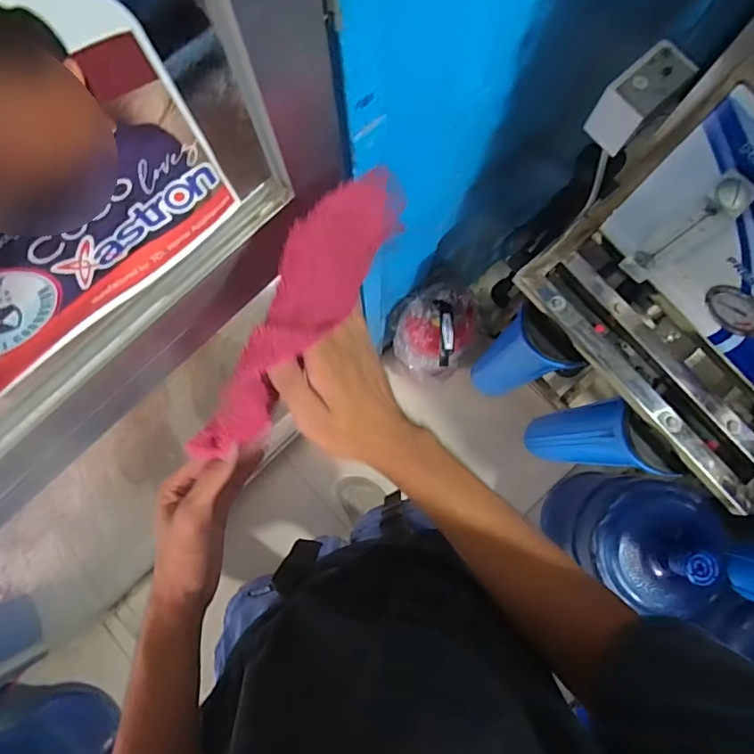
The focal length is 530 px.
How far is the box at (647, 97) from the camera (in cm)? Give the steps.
Edge pixels: (680, 51), (592, 140)
True size ~ 12.6 cm
Size in the image = sqrt((680 - 592)**2 + (140 - 51)**2) = 125 px
Distance = focal length * true size / size in the image = 530 * 12.6 / 125 = 53.4 cm
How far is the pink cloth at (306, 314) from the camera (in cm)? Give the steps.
Edge pixels: (375, 169), (223, 457)
True size ~ 21.8 cm
Size in the image = sqrt((375 - 223)**2 + (457 - 169)**2) = 326 px
Distance = focal length * true size / size in the image = 530 * 21.8 / 326 = 35.4 cm
